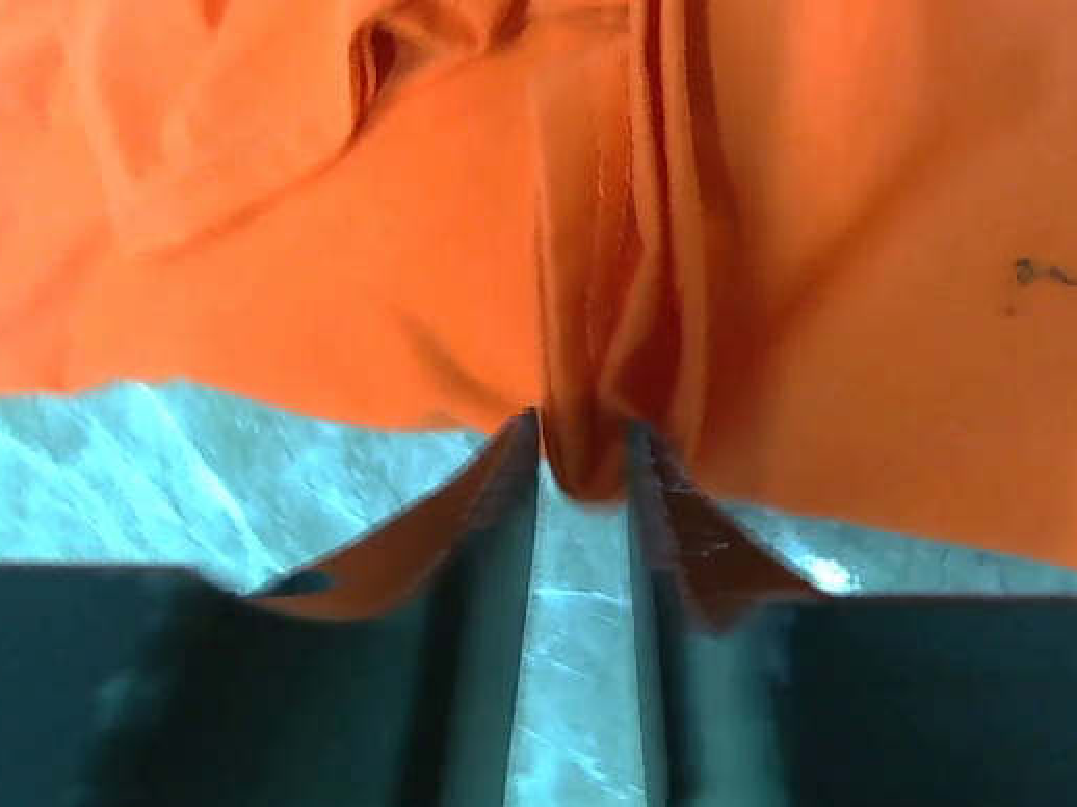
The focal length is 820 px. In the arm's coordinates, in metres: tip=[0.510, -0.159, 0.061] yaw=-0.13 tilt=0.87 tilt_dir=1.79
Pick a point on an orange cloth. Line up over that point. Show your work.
Orange cloth: at (841, 157)
Going straight down, the gripper lands at: (602, 426)
Error right in the picture ≈ 0.042 m
Error up in the picture ≈ 0.052 m
Picture right, in the arm's axes = (cos(yaw), sin(yaw)) = (cos(-0.13), sin(-0.13)) = (0.992, -0.130)
Picture up, in the arm's axes = (-sin(yaw), cos(yaw)) = (0.130, 0.992)
Move = error right * picture right + error up * picture up = 0.042 * (0.992, -0.130) + 0.052 * (0.130, 0.992) = (0.048, 0.046) m
New position = tip + move = (0.510, -0.159) + (0.048, 0.046) = (0.558, -0.113) m
Distance to move = sqrt(0.048^2 + 0.046^2) = 0.066 m
Lined up before the move (within 0.02 m)? 0.066 >= 0.02, so no
